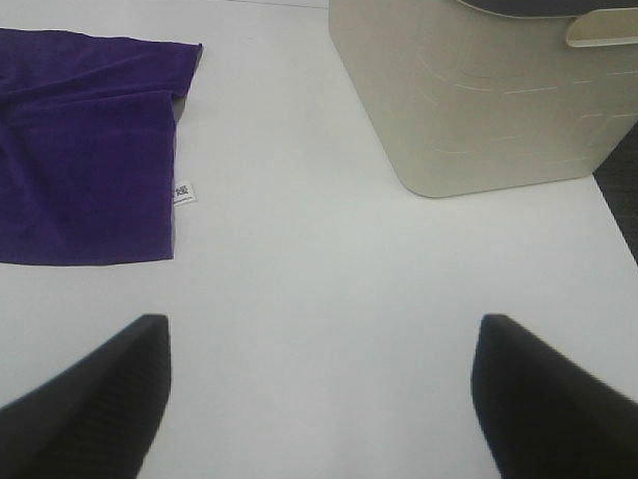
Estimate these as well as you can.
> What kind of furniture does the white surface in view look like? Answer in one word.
Table
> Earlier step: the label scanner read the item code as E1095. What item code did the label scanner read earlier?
The label scanner read the item code E1095.
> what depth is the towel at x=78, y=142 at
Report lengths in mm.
475 mm
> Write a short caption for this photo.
A purple cloth and a beige container sit on a white surface beneath a robot gripper.
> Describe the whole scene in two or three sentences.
A purple cloth with a small white tag lies on the left of a plain white surface. A beige container with rounded corners stands at the upper right, partly out of view. Two dark, blurry gripper fingers reach in from the bottom corners.
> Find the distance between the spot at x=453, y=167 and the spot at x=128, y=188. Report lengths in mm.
278 mm
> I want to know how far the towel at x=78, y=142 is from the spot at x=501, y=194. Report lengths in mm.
389 mm
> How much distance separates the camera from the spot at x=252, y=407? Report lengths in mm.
352 mm
